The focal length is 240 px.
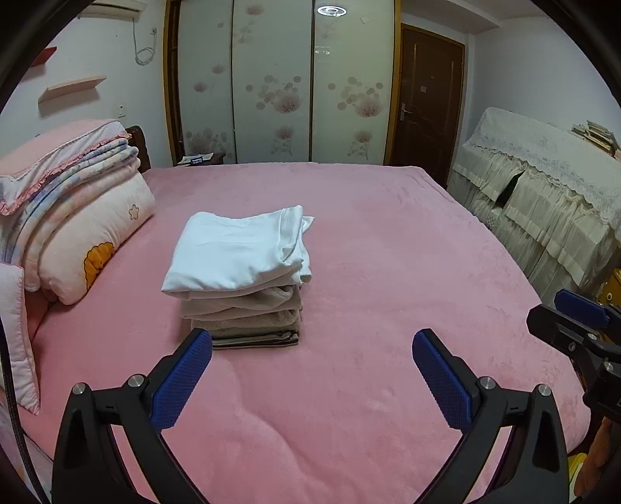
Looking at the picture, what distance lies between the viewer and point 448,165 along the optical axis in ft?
8.275

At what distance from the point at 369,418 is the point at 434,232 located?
2.239ft

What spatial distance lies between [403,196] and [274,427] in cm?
103.8

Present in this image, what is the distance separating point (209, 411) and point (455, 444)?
0.444 meters

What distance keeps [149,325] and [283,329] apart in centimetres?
34.1

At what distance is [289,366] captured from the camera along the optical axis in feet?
1.393

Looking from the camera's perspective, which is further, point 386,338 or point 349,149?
point 349,149

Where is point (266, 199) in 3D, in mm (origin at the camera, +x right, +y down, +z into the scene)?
(-185, -288, 1011)

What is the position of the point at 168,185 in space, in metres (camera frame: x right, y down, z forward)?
(-0.839, -0.476, 1.203)

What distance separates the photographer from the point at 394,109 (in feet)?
5.629

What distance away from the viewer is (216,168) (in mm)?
1418

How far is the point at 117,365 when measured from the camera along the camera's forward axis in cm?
37.9

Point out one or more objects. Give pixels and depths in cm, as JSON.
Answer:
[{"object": "wardrobe", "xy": [280, 81], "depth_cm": 162.0}, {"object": "pink bed", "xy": [388, 240], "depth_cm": 74.2}]

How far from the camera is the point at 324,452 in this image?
29.7 centimetres

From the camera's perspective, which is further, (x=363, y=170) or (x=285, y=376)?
(x=363, y=170)

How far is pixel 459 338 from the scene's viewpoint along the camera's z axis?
1.455 feet

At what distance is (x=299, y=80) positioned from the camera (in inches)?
63.20

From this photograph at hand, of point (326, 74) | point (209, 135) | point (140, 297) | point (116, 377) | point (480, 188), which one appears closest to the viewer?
point (116, 377)
